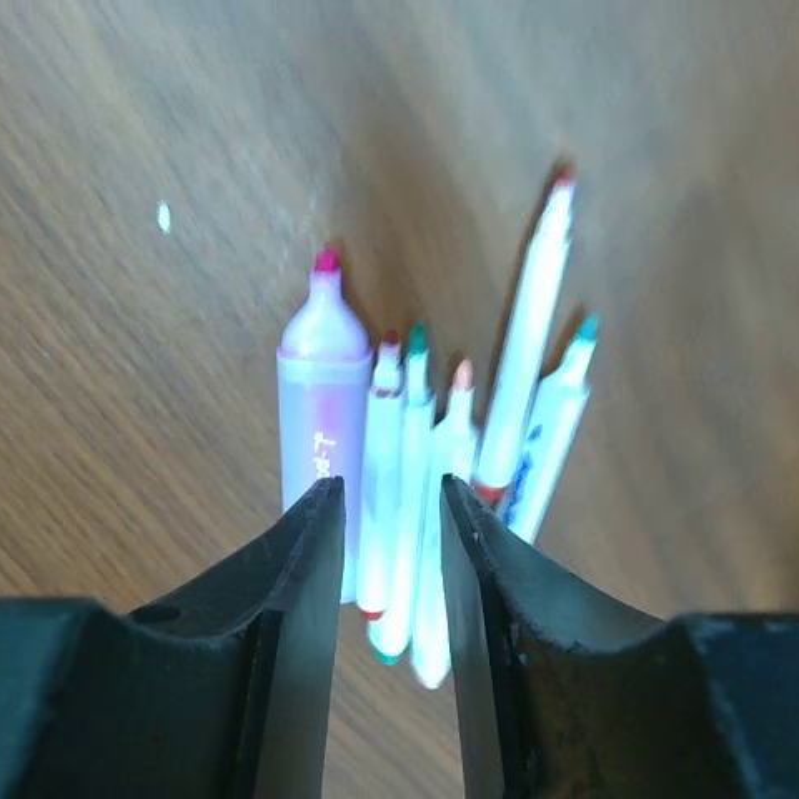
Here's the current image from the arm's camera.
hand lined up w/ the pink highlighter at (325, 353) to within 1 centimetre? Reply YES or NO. NO
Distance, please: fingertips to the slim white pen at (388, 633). 7.2 centimetres
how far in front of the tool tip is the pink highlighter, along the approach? 3.0 centimetres
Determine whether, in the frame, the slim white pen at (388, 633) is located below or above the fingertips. below
